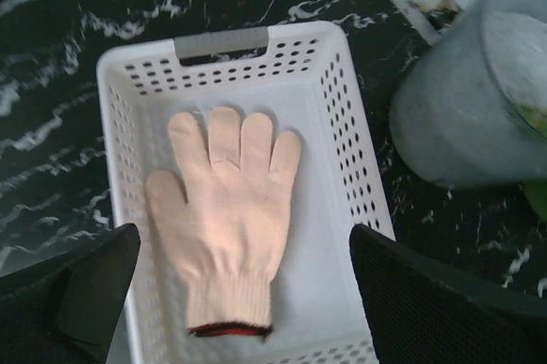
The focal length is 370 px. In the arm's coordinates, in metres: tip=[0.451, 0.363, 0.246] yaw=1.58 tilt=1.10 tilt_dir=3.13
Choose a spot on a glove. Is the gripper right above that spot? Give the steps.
Glove: pixel (224, 236)
Where the gripper would land: (238, 254)
Error right in the image ≈ -0.013 m
Error up in the image ≈ 0.017 m
Image right, in the arm's axes = (cos(yaw), sin(yaw)) = (cos(1.58), sin(1.58)) = (-0.009, 1.000)
Image up, in the arm's axes = (-sin(yaw), cos(yaw)) = (-1.000, -0.009)
Move = error right × image right + error up × image up = -0.013 × (-0.009, 1.000) + 0.017 × (-1.000, -0.009) = (-0.017, -0.013) m
Goal = tip + move = (0.451, 0.363) + (-0.017, -0.013) = (0.434, 0.350) m
Distance to move = √((-0.017)² + (-0.013)²) = 0.021 m
Lined up (within 0.02 m)? 0.021 ≥ 0.02, so no
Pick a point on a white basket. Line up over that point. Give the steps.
White basket: pixel (303, 81)
Where the gripper would land: (238, 254)
Error right in the image ≈ 0.067 m
Error up in the image ≈ 0.179 m
Image right, in the arm's axes = (cos(yaw), sin(yaw)) = (cos(1.58), sin(1.58)) = (-0.009, 1.000)
Image up, in the arm's axes = (-sin(yaw), cos(yaw)) = (-1.000, -0.009)
Move = error right × image right + error up × image up = 0.067 × (-0.009, 1.000) + 0.179 × (-1.000, -0.009) = (-0.180, 0.065) m
Goal = tip + move = (0.451, 0.363) + (-0.180, 0.065) = (0.271, 0.428) m
Distance to move = √((-0.180)² + 0.065²) = 0.191 m
Already lined up (within 0.02 m)? 0.191 ≥ 0.02, so no
